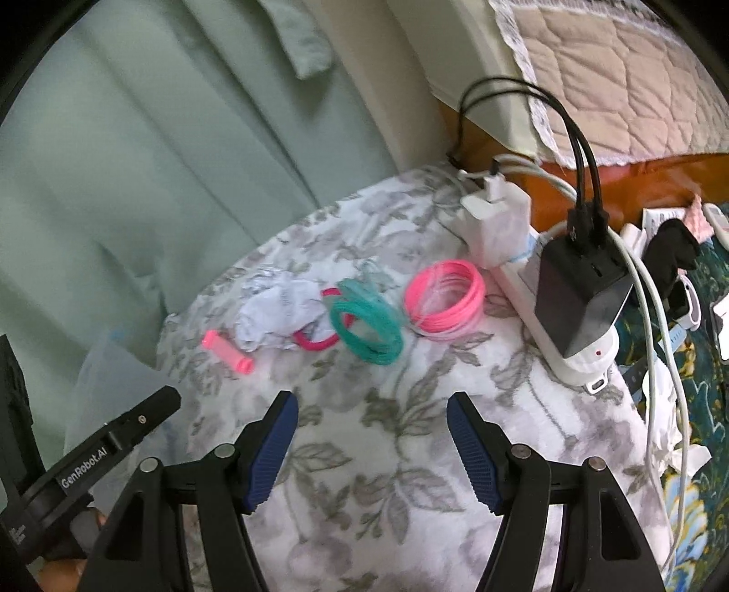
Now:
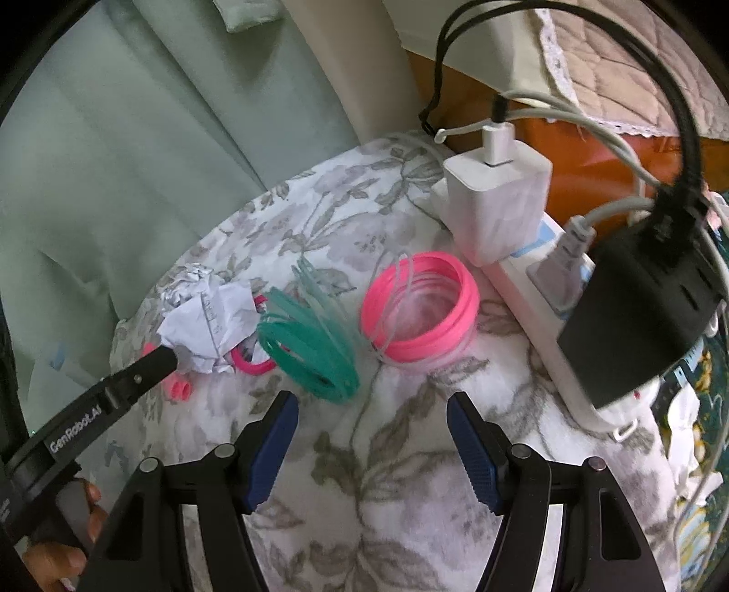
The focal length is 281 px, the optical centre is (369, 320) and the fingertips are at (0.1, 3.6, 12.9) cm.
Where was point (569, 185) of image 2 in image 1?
[558, 207]
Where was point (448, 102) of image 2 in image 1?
[470, 141]
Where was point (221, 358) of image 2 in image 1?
[288, 337]
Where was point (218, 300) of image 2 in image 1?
[292, 290]
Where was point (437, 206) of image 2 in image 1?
[459, 227]
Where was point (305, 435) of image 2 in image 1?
[358, 391]
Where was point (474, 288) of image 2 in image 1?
[480, 282]
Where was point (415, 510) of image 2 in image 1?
[441, 441]
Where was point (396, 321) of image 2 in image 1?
[428, 309]
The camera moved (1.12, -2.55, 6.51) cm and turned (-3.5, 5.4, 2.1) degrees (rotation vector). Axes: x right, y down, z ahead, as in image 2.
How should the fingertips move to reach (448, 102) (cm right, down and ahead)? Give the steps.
In image 1: (470, 141)
Lens distortion: too large to triangulate
Depth ≈ 16.1 cm
Right of the camera ≈ 6.1 cm
Down from the camera ≈ -16.8 cm
Offset = (right, down, depth) − fingertips = (6.1, -16.8, 16.1) − (0.1, 3.6, 12.9) = (6.0, -20.4, 3.2) cm
Would closing now pinch that exact spot? no
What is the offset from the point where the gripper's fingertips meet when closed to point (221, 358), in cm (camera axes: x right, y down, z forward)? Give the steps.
In image 1: (288, 337)
Lens distortion: too large to triangulate
Depth ≈ 20.7 cm
Right of the camera ≈ -12.2 cm
Down from the camera ≈ 3.1 cm
Offset = (right, down, depth) − fingertips = (-12.2, 3.1, 20.7) − (0.1, 3.6, 12.9) = (-12.3, -0.5, 7.8) cm
Would closing now pinch that exact spot? no
